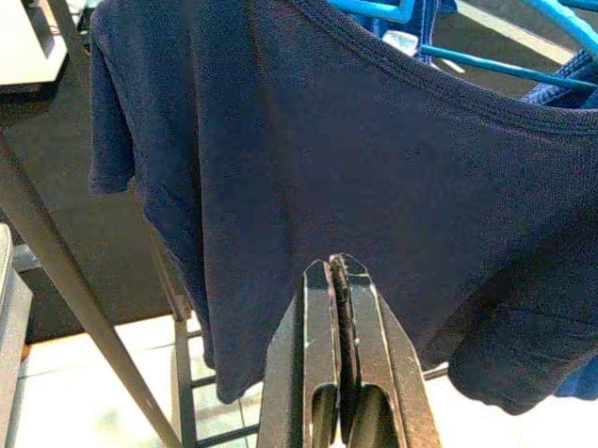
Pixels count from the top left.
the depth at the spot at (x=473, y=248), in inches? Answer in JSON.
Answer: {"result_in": 10.8}
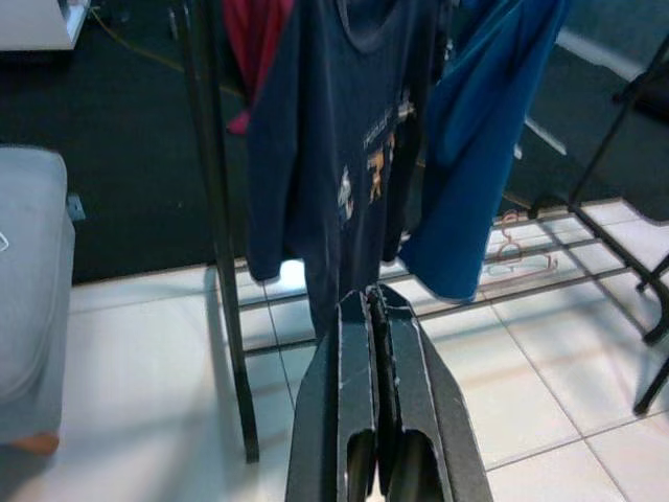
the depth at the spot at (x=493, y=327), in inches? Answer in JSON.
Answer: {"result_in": 39.5}
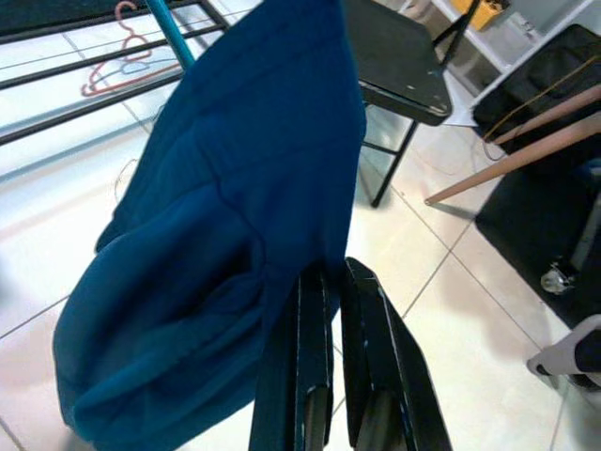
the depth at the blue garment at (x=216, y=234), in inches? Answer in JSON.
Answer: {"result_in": 4.7}
